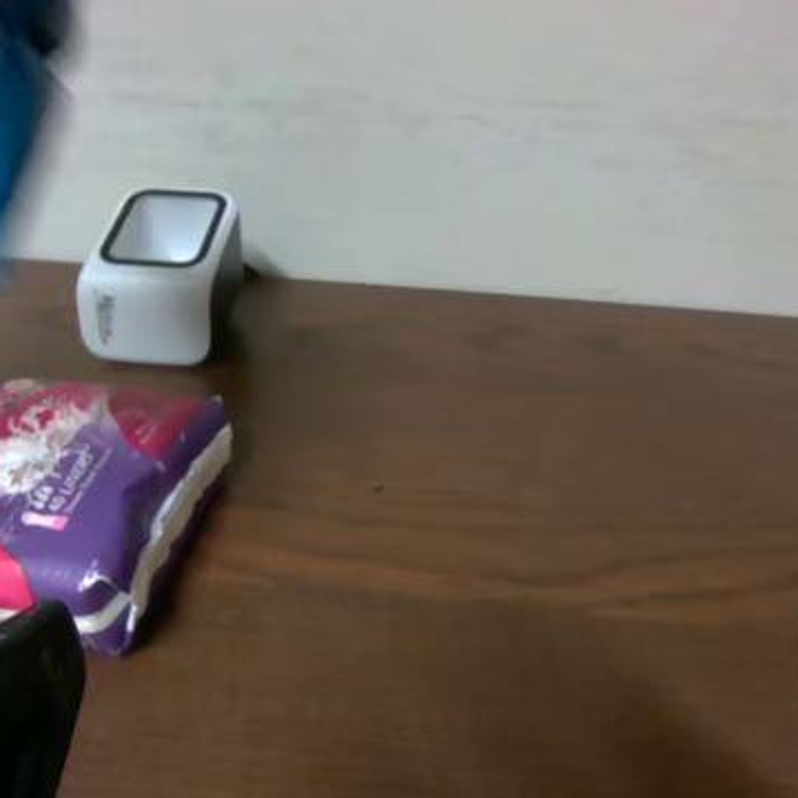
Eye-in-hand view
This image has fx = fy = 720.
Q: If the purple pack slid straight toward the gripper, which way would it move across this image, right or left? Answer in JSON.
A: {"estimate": "right"}
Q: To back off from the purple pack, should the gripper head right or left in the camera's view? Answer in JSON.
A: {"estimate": "right"}
